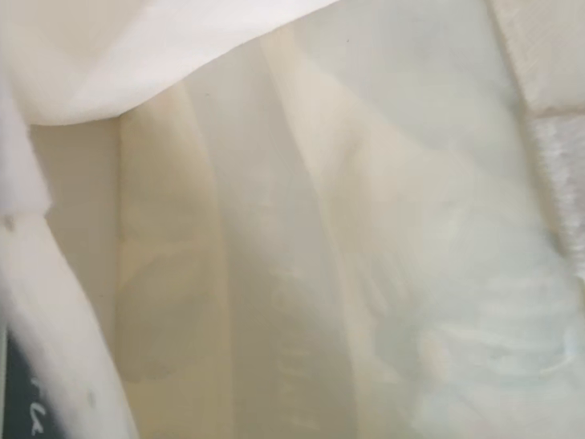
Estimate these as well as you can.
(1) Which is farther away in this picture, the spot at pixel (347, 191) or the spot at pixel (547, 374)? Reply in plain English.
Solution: The spot at pixel (347, 191).
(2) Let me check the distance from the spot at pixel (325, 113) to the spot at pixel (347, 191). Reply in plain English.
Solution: Around 2.3cm, point to point.
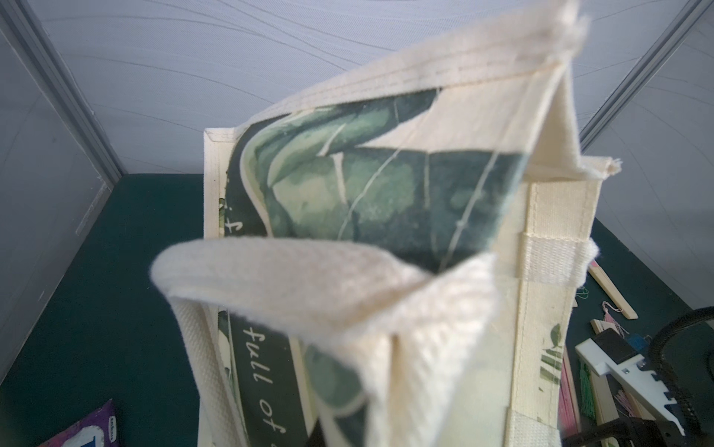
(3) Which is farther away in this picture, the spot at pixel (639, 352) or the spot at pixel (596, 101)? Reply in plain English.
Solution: The spot at pixel (596, 101).
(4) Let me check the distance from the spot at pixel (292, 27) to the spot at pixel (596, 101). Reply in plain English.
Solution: Around 77.4cm, point to point.
